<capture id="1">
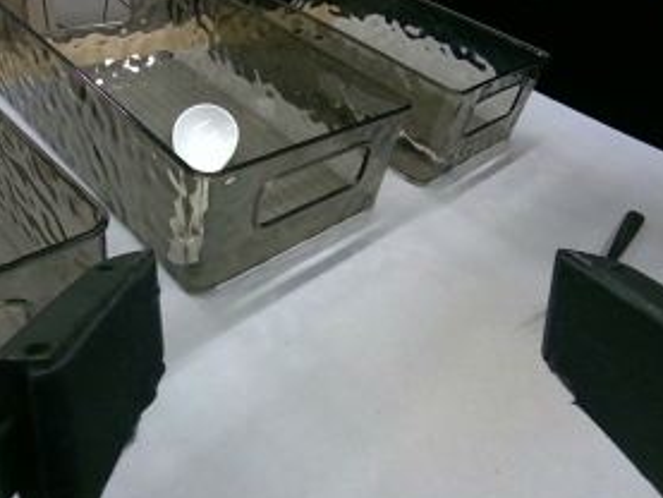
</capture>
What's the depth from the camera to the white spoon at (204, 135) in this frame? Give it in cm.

33.9 cm

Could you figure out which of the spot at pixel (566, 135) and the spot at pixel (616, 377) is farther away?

the spot at pixel (566, 135)

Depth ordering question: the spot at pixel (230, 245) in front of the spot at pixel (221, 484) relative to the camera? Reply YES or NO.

NO

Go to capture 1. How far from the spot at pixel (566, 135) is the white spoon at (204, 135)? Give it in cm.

35.2 cm

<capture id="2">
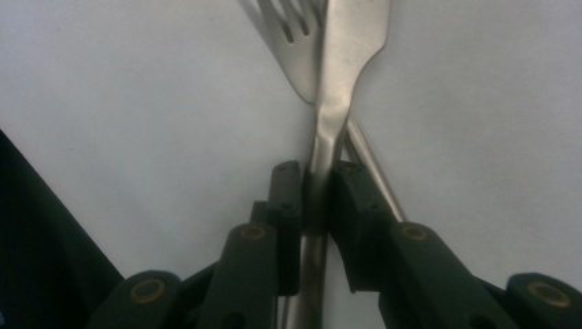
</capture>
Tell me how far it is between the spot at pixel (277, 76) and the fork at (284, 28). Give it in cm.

2.0 cm

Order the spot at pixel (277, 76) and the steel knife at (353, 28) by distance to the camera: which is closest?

the steel knife at (353, 28)

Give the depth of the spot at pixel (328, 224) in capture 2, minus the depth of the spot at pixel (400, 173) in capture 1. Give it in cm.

-30.1 cm

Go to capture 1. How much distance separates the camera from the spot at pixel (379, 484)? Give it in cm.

21.3 cm

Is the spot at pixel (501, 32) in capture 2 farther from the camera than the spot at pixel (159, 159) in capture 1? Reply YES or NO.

NO

